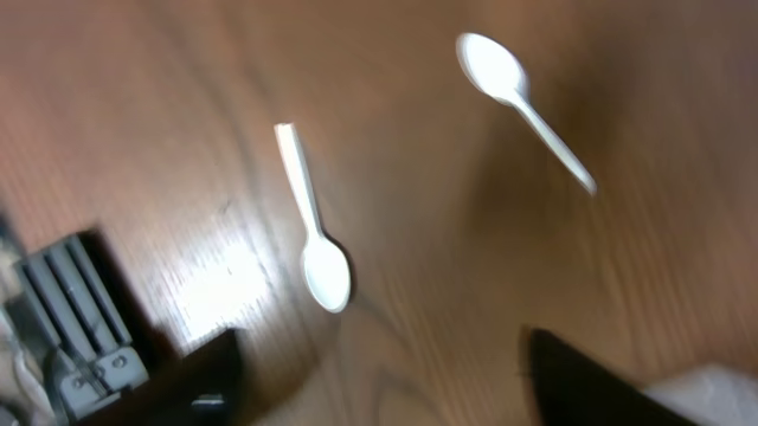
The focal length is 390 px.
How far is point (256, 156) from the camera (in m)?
0.340
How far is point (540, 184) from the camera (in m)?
0.351
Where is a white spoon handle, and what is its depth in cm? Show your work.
Location: (290, 148)
Edges: (284, 124), (315, 236)
Apparent size = √((315 - 284)² + (236 - 124)²) = 116 px
True size ≈ 10.2 cm
Distance from the camera = focal length · true size / apparent size = 390 · 10.2 / 116 = 34.3 cm
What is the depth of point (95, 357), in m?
0.317
